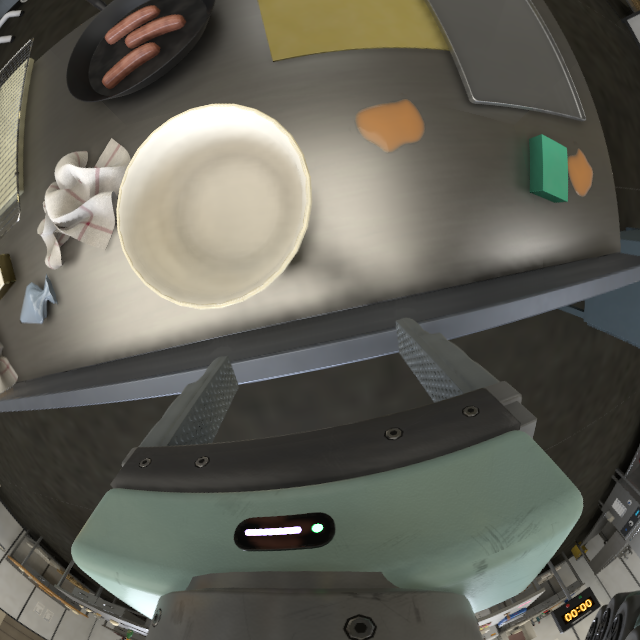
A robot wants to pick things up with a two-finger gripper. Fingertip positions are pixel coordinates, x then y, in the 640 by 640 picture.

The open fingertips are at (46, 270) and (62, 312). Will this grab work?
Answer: No

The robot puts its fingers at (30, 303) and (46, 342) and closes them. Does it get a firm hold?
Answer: No

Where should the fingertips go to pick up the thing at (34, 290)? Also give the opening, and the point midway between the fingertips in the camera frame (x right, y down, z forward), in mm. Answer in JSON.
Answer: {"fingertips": [[33, 280], [47, 321]], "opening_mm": 90, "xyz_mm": [-552, -37, 374]}

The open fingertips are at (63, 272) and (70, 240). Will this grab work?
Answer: Yes

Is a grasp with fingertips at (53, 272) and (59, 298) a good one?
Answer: No

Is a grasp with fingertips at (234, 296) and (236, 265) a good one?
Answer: No

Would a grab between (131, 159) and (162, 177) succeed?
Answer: Yes

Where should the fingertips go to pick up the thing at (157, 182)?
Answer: [[265, 198], [318, 226]]

